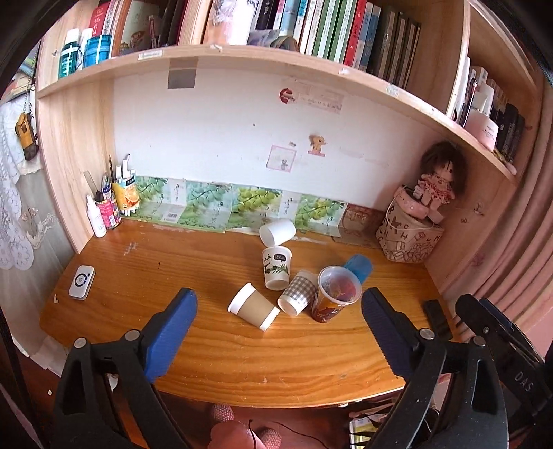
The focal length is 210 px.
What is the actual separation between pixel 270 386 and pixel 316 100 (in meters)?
0.650

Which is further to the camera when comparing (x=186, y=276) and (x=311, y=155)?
(x=311, y=155)

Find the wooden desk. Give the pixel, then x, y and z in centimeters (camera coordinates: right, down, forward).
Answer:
[207,345], at (-13.3, 21.9, 34.7)

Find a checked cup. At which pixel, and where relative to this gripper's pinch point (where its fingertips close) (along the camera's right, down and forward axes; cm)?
(297, 293), offset (4.1, 9.2, 28.9)

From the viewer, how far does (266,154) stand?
1.873ft

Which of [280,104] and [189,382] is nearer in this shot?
[189,382]

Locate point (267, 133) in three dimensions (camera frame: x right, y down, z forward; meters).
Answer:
(-0.027, -0.263, 0.533)

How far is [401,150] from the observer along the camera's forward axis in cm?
54.7

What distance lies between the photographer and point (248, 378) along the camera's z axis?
31.4 cm

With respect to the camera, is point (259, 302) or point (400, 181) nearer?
point (259, 302)

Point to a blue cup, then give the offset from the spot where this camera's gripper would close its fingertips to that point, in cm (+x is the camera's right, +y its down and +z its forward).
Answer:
(358, 268), offset (21.0, 6.1, 38.3)

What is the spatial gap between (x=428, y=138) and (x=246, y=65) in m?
0.585

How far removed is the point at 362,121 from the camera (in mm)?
501

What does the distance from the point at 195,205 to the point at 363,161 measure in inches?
21.82

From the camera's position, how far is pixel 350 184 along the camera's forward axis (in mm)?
628

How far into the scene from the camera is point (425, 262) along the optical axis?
650mm

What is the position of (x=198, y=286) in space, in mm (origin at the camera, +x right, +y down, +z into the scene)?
(-180, 126, 449)

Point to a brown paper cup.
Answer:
(254, 308)

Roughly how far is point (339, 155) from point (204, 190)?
423mm

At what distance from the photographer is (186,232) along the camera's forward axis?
0.573m

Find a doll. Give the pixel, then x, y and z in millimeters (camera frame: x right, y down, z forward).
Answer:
[435, 188], at (484, -131, 511)

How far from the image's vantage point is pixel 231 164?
58.8 cm

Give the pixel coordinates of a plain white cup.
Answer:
(277, 231)
